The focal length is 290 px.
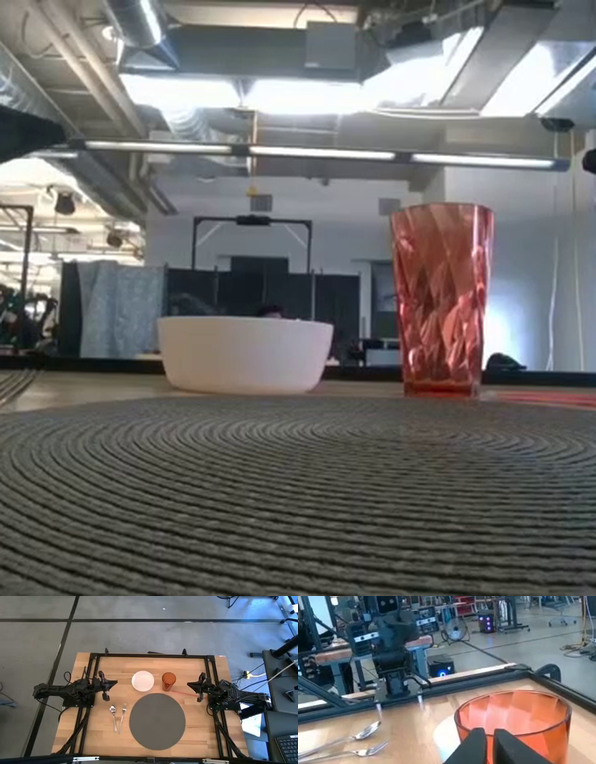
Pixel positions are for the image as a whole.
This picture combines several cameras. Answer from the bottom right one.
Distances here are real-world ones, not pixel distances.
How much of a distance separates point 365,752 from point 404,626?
26.7 cm

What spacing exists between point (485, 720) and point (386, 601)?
0.429 m

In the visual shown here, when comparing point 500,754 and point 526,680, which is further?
point 526,680

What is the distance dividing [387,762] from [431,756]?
0.082 m

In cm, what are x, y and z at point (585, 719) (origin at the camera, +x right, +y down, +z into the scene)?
(27.2, 7.7, 53.6)

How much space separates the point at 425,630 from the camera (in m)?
0.634

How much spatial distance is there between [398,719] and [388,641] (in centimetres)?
21.4

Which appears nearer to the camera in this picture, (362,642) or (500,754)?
(500,754)

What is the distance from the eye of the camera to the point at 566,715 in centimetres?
20.1

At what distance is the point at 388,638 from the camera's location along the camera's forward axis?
58.9 centimetres

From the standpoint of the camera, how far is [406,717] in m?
0.714

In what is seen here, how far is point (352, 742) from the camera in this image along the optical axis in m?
0.628

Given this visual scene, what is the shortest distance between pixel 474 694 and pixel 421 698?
150mm

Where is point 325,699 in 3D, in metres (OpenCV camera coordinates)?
(-0.345, 0.056, 0.826)

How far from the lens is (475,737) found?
0.094 meters

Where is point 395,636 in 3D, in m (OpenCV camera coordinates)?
(-0.105, -0.087, 0.592)

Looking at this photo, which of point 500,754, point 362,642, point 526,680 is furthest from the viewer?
point 526,680

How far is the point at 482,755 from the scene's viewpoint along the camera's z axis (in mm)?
77

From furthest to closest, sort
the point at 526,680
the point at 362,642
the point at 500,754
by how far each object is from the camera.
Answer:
the point at 526,680
the point at 362,642
the point at 500,754

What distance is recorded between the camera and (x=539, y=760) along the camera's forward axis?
7.5 cm

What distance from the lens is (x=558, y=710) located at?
0.218 metres

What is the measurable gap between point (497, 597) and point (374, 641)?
4.532 m
